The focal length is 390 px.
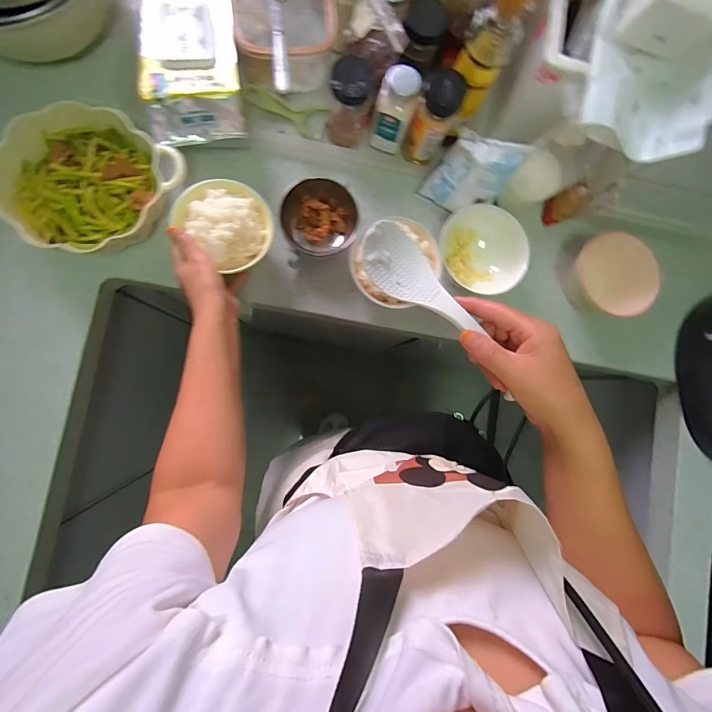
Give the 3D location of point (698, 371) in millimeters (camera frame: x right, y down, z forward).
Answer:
(541, 23, 608)

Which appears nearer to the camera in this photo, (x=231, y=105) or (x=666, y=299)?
(x=231, y=105)

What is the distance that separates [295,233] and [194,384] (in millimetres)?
264

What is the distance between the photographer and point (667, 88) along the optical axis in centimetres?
45.8

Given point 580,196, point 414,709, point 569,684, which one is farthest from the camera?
point 580,196

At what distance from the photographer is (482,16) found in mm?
417

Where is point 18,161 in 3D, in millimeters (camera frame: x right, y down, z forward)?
(-414, -239, 468)

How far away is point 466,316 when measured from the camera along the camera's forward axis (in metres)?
0.339

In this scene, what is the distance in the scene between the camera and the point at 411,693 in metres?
0.162

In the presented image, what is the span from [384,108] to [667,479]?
2.393ft

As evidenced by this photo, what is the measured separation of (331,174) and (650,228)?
0.498m

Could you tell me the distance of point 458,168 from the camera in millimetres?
519

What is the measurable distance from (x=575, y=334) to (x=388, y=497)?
502 mm

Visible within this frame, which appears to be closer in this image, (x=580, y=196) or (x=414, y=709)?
(x=414, y=709)

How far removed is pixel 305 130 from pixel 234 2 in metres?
0.181

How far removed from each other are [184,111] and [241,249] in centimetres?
18.0

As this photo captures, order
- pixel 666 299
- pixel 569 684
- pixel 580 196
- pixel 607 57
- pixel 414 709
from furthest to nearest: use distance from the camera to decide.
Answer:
pixel 666 299 > pixel 580 196 > pixel 607 57 > pixel 569 684 > pixel 414 709

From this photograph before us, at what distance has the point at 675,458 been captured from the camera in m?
0.630

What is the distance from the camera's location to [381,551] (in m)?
0.229

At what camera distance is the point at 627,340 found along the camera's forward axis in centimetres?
62.7

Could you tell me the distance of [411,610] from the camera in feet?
0.693

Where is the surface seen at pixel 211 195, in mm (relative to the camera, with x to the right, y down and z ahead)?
(-180, -202, 476)

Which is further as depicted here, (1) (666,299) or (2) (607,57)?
(1) (666,299)
